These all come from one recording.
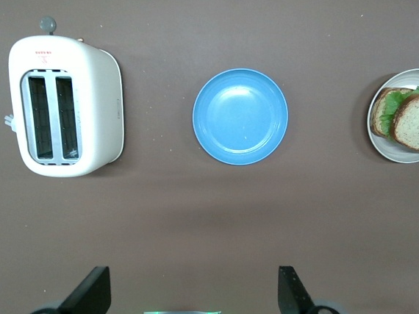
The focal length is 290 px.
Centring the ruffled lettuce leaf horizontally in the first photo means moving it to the left.
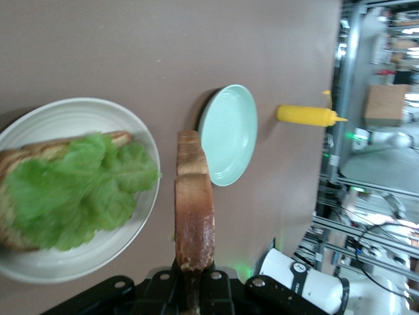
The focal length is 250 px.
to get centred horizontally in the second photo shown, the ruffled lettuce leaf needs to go right.
